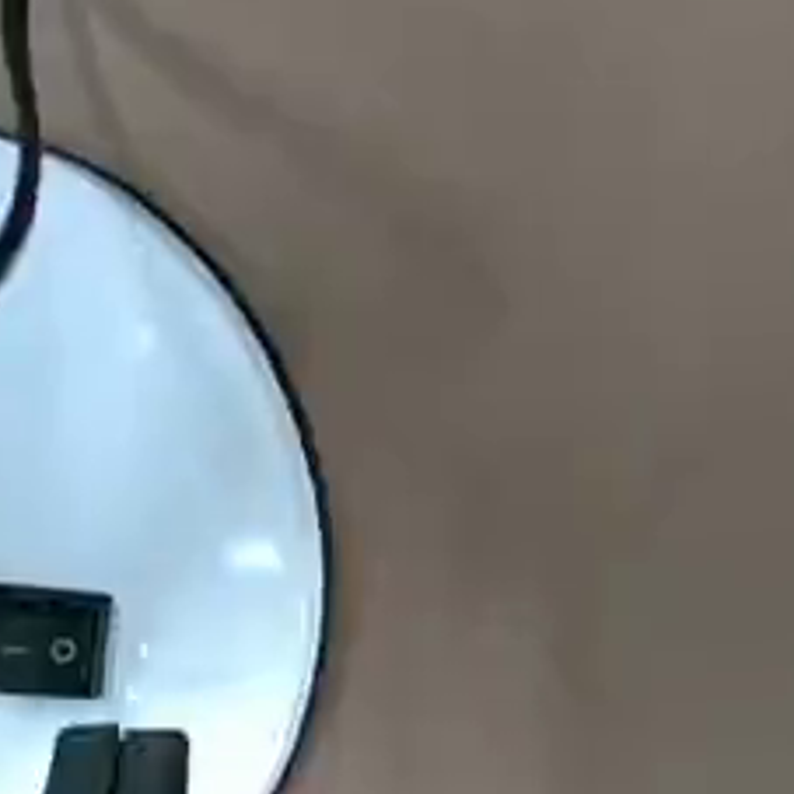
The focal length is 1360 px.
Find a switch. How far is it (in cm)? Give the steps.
Pixel: (29, 638)
Edge pixels: (26, 697), (39, 590)
Apparent size = √((39 - 26)² + (697 - 590)²) = 108 px
Real size ≈ 1.6 cm
Distance from the camera = focal length × real size / apparent size = 1360 × 1.6 / 108 = 20.1 cm
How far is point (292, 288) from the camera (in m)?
0.205
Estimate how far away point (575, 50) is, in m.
0.191
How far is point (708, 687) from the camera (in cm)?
18.6
